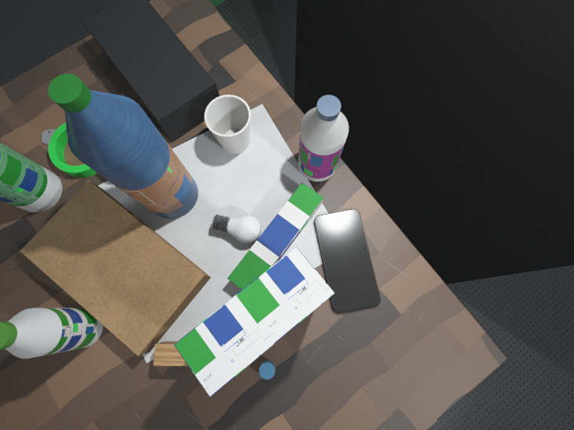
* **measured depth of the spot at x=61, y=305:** 59cm
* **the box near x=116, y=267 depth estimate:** 55cm
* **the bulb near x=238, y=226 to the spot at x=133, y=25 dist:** 39cm
